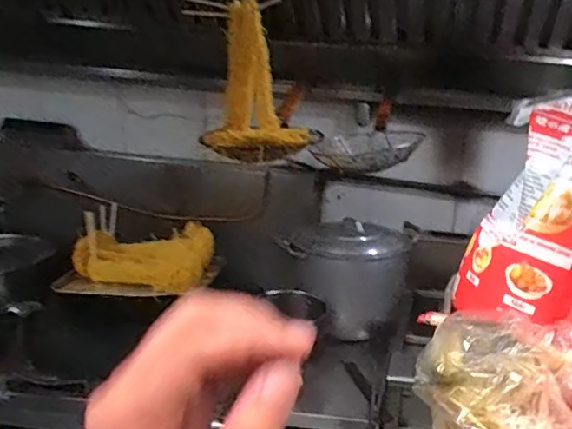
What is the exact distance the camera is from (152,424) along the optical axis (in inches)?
8.50

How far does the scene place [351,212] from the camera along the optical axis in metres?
1.899

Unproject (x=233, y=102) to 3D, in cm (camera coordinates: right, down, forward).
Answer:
(-11.2, -26.2, 134.7)

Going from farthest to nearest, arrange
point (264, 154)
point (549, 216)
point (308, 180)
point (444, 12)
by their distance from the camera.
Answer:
point (308, 180), point (444, 12), point (264, 154), point (549, 216)

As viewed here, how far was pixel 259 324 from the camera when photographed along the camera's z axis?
8.82 inches

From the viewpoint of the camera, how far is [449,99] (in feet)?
5.246

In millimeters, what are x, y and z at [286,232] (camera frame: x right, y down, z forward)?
(8, 62, 1862)

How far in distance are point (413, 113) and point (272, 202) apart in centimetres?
53.3

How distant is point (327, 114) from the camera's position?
5.613ft

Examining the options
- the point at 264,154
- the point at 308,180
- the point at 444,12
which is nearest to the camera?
the point at 264,154

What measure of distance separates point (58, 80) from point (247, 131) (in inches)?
36.55

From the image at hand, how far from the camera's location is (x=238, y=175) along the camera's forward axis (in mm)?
1809

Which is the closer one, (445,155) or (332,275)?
(332,275)

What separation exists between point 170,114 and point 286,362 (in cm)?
208.3

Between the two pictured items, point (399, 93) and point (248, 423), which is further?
point (399, 93)

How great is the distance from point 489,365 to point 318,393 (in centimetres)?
138.6

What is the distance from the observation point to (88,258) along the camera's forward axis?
1.569 metres

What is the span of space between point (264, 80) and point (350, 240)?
47.9 cm

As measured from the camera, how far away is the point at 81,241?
157.9 centimetres

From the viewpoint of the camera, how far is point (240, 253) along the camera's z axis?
1852mm

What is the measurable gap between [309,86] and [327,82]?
0.189 feet

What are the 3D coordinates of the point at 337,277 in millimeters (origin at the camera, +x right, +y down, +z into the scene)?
(147, 176, 1508)

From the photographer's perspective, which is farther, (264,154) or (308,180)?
(308,180)
